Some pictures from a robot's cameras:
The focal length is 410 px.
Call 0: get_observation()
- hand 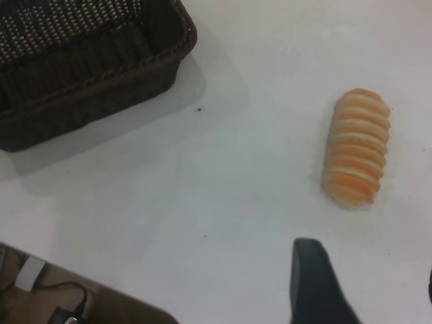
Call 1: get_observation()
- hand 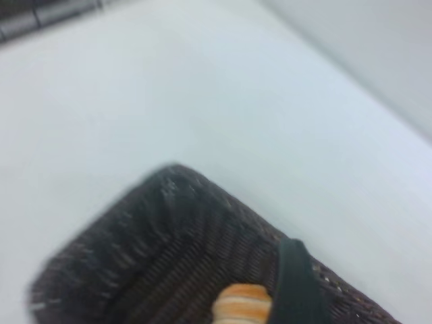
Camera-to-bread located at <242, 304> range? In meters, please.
0.408 metres
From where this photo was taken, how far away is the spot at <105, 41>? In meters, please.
0.684 metres
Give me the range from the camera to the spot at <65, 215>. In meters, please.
0.497 metres
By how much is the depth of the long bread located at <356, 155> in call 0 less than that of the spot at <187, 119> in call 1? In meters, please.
0.149 metres
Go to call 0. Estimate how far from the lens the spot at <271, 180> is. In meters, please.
0.474 metres
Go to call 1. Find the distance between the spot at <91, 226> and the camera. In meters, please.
0.390 metres
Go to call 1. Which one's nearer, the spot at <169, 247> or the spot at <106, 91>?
the spot at <169, 247>
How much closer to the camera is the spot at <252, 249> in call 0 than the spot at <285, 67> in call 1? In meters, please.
0.214 metres
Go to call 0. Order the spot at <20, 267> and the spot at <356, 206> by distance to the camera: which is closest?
the spot at <356, 206>
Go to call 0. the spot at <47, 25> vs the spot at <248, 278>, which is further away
the spot at <47, 25>
